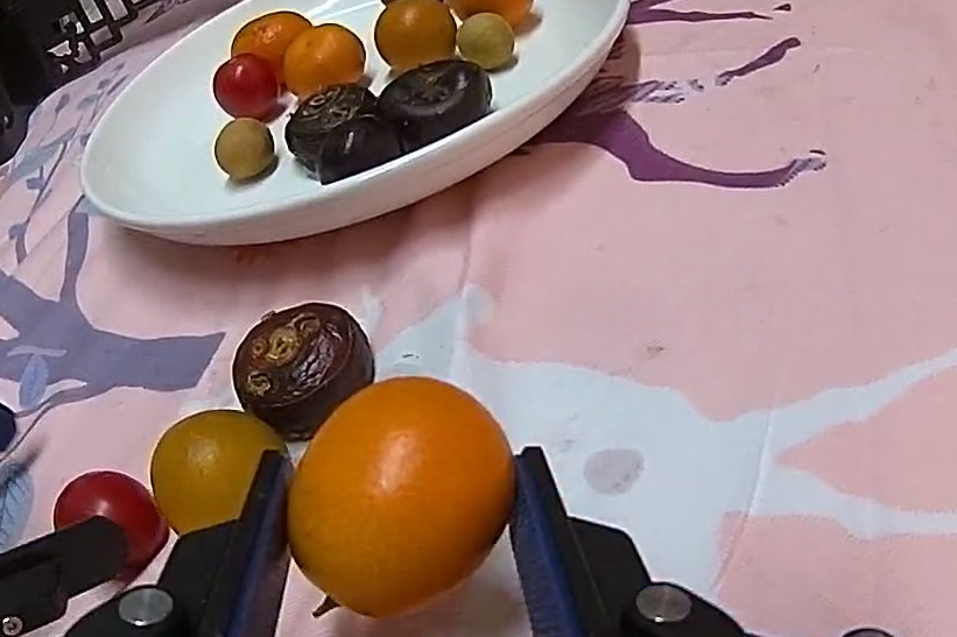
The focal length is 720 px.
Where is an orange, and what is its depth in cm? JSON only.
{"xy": [401, 495], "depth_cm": 10.6}
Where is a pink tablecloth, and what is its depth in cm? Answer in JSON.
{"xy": [884, 287], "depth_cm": 16.5}
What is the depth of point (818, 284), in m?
0.174
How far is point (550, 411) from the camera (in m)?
0.177
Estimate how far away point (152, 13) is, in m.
0.514
